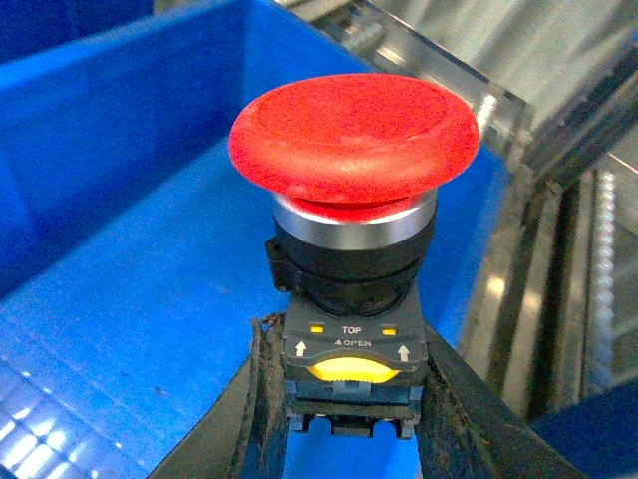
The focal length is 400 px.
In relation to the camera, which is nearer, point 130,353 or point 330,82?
point 330,82

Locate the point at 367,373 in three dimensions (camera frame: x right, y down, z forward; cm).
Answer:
(1.0, 2.6, 7.9)

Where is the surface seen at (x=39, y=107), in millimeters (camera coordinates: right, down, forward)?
(-204, -100, 287)

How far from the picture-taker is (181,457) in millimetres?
62

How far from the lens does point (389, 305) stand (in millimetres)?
86

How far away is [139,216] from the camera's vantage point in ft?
1.340

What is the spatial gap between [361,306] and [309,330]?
1.2cm

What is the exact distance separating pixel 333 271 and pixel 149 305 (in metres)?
0.327

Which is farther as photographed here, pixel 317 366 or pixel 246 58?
pixel 246 58

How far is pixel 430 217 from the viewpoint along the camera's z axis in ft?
0.246

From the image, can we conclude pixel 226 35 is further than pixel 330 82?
Yes

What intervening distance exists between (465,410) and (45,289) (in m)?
0.372

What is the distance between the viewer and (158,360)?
33.2 centimetres

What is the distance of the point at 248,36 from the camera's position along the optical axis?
1.477 feet

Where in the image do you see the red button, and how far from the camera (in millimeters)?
(354, 150), 62 millimeters

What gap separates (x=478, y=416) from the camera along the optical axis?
68 millimetres

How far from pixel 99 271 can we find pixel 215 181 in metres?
0.169

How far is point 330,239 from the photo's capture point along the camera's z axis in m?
0.072
